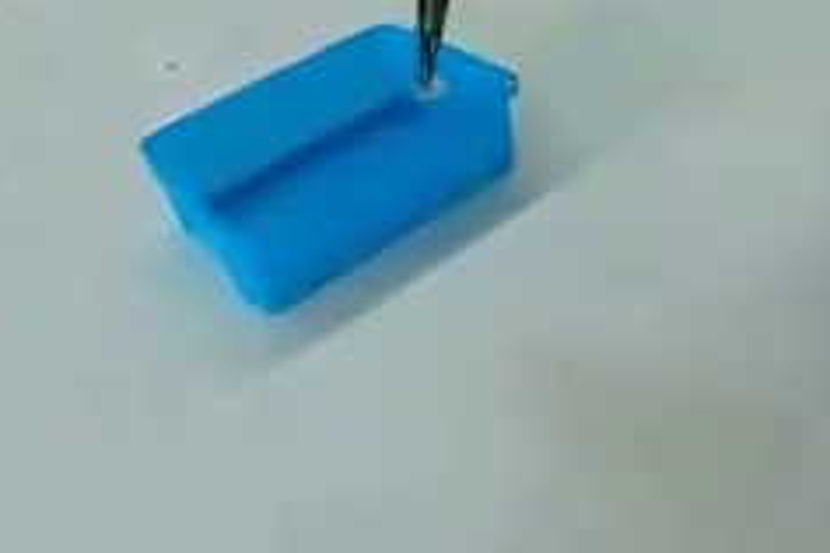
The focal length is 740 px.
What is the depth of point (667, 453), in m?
0.239
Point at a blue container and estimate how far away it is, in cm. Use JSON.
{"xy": [344, 134], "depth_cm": 44.2}
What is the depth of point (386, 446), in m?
0.270
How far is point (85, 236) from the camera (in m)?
0.422
